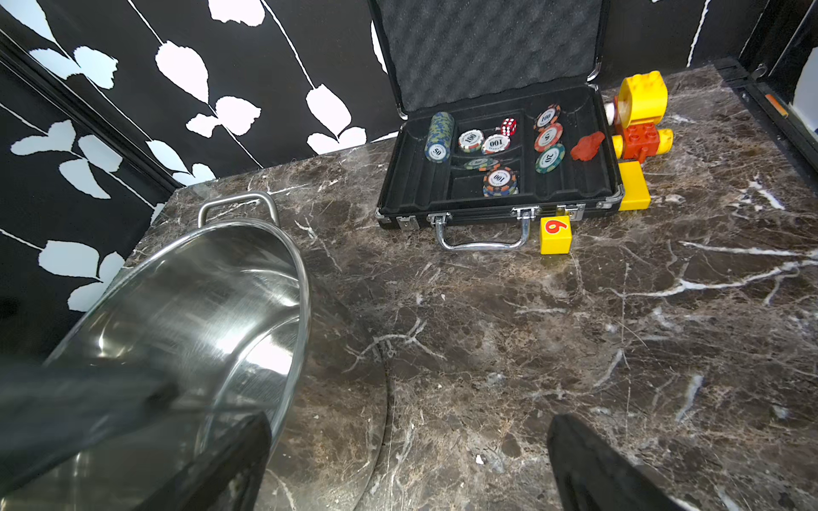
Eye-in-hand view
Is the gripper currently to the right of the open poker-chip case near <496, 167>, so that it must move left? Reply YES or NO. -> NO
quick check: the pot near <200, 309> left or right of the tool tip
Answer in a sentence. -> The pot near <200, 309> is positioned to the gripper's left.
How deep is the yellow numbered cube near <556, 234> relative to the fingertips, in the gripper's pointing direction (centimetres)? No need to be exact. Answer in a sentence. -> Counting only the direction the gripper points, the yellow numbered cube near <556, 234> is ahead of the jaw tips by 21 cm.
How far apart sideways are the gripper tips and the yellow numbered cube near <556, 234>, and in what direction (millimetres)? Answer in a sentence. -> The left/right gap between the gripper fingers and the yellow numbered cube near <556, 234> measures 153 mm to the right.
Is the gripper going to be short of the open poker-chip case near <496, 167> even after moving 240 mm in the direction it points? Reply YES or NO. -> YES
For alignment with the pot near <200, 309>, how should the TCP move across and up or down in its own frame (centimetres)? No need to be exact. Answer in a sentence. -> To center the pot near <200, 309> on the tool axis, the gripper moves 22 cm to the left and 9 cm down.
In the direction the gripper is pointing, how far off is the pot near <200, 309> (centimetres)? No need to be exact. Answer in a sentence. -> The forward distance from the fingertips along the approach axis to the pot near <200, 309> is 19 cm.
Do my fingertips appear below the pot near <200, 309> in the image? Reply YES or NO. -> YES.
